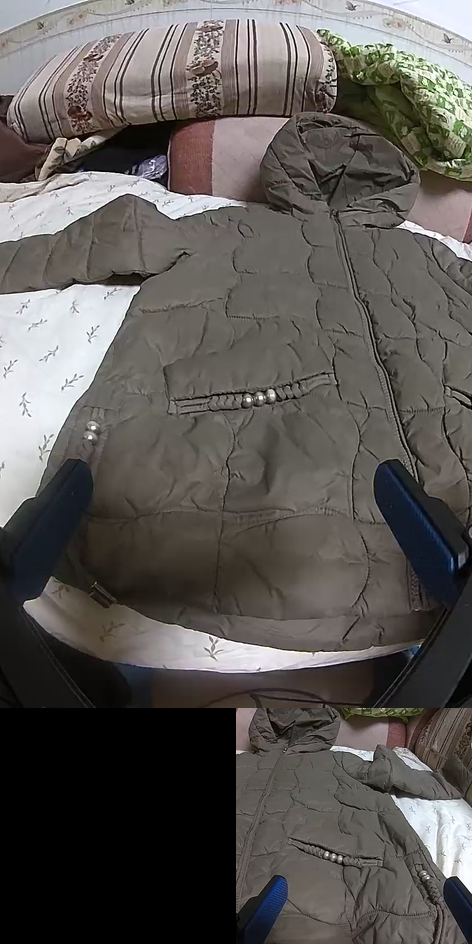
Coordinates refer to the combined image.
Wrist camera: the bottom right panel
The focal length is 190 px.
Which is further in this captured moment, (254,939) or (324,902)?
(324,902)

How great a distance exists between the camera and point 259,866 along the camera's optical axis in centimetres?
22.6

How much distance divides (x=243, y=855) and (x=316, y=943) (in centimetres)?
15.8

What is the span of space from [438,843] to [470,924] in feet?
1.001

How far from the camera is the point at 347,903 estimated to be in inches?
8.56

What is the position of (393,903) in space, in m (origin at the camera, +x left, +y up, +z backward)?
(-0.045, -0.091, -0.204)

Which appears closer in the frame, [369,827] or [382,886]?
[382,886]

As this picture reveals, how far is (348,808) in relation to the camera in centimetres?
36.0

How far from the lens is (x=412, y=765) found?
672mm

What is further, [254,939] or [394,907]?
[394,907]

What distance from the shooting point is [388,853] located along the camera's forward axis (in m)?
0.283

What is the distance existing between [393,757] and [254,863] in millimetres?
425

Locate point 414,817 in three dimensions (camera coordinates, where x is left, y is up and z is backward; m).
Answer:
(-0.134, 0.018, -0.406)

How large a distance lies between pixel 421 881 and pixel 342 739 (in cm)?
64.1

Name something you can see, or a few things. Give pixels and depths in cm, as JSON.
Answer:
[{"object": "jacket", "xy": [295, 819], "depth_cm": 31.3}]

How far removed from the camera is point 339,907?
0.209 meters

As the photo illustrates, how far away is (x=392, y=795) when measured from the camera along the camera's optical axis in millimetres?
467

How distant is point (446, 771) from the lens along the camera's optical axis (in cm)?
58.0
